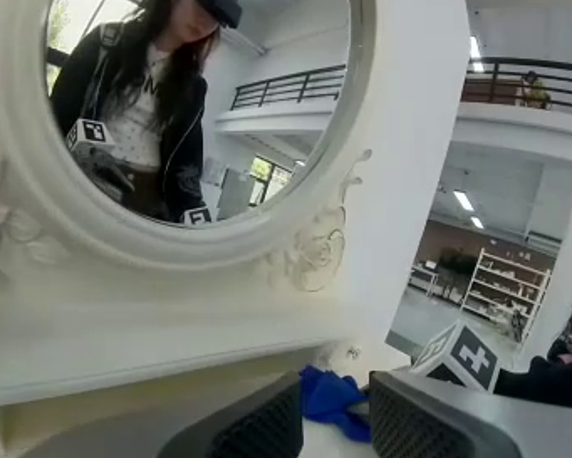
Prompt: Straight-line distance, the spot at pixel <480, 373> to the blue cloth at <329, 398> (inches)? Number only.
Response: 8.0

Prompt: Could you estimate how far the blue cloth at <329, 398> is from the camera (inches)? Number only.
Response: 11.7

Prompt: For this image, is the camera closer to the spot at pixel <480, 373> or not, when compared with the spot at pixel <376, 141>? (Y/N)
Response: Y

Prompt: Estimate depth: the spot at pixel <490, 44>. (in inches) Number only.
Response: 122.5

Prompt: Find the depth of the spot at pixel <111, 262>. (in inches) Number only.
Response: 10.1

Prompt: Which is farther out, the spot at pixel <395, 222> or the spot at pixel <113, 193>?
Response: spot at pixel <395, 222>

